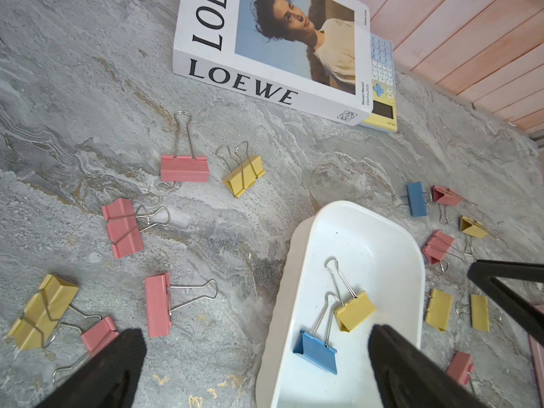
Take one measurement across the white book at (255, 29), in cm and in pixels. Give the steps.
Actual span: about 26.2 cm
Edges: (179, 7), (371, 63)
Apparent span = sqrt((371 - 179)^2 + (63 - 7)^2) = 200 px
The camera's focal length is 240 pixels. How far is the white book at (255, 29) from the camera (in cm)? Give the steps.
Distance from the camera = focal length * actual span / apparent span = 240 * 26.2 / 200 = 31.4 cm
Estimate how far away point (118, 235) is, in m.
0.232
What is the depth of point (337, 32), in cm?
33.5
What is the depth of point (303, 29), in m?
0.316
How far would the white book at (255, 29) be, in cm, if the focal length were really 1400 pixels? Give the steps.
Distance from the camera = focal length * actual span / apparent span = 1400 * 26.2 / 200 = 183.4 cm
